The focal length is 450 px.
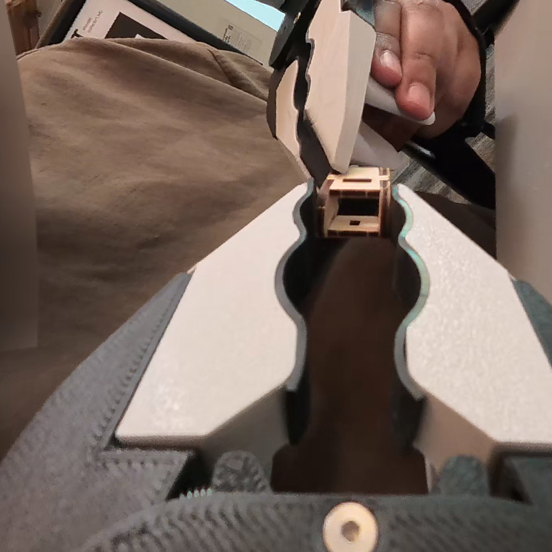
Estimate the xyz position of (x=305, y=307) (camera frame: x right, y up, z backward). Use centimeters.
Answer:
(1.8, -1.5, -23.9)

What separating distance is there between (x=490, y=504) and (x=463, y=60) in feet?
0.764

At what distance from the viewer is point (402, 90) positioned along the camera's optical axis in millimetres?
170

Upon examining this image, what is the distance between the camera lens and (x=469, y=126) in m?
0.249

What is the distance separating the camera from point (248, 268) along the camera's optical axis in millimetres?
98

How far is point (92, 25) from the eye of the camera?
73.9 cm

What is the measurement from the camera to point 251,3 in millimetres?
3439

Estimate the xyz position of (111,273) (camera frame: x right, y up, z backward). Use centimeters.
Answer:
(-7.6, 0.4, -23.4)

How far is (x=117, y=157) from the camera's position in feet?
0.922

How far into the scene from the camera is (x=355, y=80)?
14.5 cm

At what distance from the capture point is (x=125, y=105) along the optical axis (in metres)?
0.313

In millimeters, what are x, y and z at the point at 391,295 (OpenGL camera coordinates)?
(61, -9, -223)

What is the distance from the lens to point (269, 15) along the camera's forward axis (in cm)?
345.7
